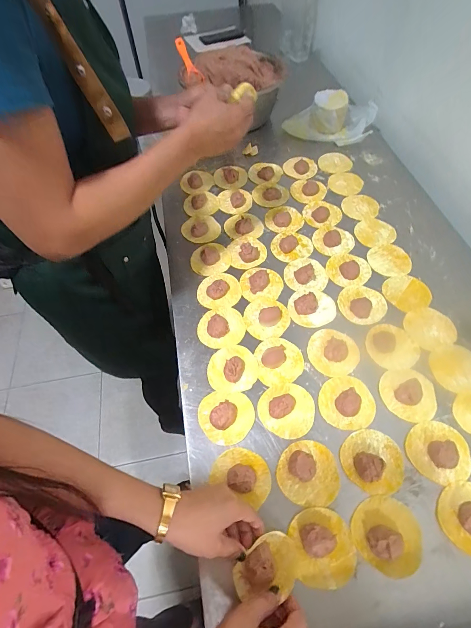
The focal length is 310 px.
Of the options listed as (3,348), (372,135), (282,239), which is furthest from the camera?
(3,348)

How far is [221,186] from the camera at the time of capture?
2.443 feet

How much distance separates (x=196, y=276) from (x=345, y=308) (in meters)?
0.288

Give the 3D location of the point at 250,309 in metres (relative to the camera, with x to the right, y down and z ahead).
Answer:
(0.027, -0.008, 0.572)

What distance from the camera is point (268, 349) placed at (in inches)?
20.72

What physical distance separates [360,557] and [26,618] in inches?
14.07

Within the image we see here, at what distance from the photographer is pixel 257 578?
0.356m

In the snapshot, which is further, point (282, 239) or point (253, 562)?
point (282, 239)

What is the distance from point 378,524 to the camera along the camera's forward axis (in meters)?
0.394

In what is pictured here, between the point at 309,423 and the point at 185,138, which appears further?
the point at 309,423

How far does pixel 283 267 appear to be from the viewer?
2.025ft

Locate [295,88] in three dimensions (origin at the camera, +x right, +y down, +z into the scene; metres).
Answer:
(0.234, -0.877, 1.220)

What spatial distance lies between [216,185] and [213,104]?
29.1 centimetres

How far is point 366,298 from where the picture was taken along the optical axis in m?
0.572

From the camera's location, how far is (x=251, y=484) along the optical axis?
40.8 centimetres

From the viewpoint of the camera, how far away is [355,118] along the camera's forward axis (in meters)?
0.816

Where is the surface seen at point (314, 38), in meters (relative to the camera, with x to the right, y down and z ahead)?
(0.275, -0.959, 1.092)

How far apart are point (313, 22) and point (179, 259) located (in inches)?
42.70

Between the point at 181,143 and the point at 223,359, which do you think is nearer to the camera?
the point at 181,143

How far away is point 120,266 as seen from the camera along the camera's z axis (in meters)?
0.561

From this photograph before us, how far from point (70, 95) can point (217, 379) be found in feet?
1.698

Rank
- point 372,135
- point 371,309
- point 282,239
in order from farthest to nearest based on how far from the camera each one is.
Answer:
point 372,135, point 282,239, point 371,309

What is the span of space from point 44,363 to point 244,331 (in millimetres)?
1138
